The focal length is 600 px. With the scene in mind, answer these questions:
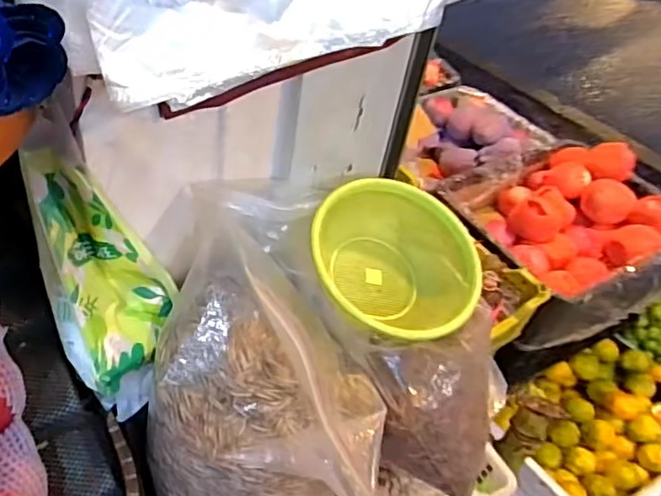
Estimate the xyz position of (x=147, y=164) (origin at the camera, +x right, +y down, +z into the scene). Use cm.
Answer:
(-20.3, -9.3, 63.5)

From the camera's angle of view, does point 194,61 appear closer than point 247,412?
Yes

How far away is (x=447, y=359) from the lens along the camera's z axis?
726 mm

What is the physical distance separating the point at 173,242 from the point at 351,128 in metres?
0.27

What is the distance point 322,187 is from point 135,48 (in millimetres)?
422

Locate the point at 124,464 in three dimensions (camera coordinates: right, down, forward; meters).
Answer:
(-0.245, 0.255, 0.684)

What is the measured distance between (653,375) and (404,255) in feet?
3.76

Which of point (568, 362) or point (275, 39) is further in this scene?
point (568, 362)

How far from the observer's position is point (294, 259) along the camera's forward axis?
0.79 m

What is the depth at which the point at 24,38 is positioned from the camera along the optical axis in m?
0.30

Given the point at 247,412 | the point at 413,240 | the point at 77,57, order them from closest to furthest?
the point at 77,57 → the point at 247,412 → the point at 413,240

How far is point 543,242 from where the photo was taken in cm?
146.0

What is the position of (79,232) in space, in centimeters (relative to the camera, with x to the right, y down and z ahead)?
(-29.4, -1.9, 65.6)

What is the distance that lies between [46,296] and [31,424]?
0.15 meters

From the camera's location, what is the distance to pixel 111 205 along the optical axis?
0.62 metres

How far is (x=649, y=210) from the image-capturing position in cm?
160.4

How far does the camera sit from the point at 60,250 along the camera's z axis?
0.63m

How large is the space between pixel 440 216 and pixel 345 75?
9.02 inches

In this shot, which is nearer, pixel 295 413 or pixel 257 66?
pixel 257 66

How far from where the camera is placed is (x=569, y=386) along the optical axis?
5.424 ft

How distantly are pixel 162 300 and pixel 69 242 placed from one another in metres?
0.15

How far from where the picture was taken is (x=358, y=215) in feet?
2.97

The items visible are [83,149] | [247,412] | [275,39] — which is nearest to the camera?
[275,39]
